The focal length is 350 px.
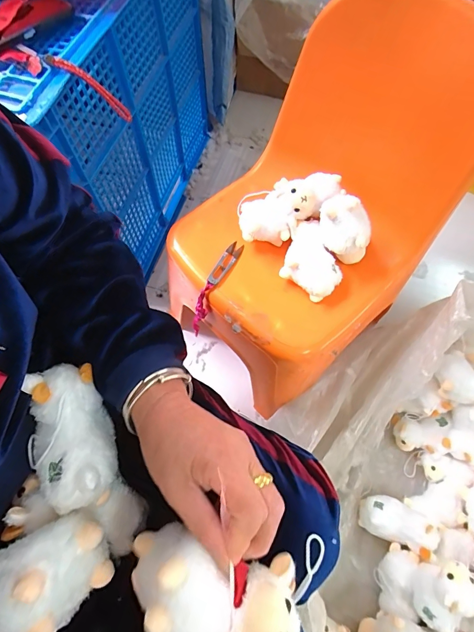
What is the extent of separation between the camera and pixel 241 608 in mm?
248

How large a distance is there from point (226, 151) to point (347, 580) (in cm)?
107.5

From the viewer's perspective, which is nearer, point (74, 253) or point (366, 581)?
point (74, 253)

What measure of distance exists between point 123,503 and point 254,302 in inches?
11.99

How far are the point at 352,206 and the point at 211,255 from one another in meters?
0.220

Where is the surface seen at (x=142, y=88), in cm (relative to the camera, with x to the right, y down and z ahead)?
(-18.5, -44.5, 64.1)

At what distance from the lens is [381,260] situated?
57.3cm

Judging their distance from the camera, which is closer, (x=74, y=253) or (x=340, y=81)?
(x=74, y=253)

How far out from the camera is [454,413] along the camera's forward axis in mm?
704

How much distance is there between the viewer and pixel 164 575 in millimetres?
243

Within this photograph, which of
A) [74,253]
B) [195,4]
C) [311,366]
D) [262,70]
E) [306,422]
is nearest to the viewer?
[74,253]

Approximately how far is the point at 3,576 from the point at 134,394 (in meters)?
0.146

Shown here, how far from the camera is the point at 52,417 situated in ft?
0.977

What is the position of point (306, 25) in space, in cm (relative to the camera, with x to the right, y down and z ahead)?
(18.0, -75.4, 86.5)

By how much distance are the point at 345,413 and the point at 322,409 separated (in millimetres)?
74

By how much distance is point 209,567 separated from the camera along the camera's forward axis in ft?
0.830

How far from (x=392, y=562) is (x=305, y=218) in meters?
0.592

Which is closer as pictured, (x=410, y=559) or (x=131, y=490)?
(x=131, y=490)

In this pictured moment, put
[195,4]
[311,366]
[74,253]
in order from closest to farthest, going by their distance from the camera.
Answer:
[74,253] → [311,366] → [195,4]

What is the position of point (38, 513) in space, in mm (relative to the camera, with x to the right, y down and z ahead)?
(-167, 164, 298)

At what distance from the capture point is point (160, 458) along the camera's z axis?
277 millimetres

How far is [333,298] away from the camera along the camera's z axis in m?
0.540

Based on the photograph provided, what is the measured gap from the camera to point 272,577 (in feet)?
0.878
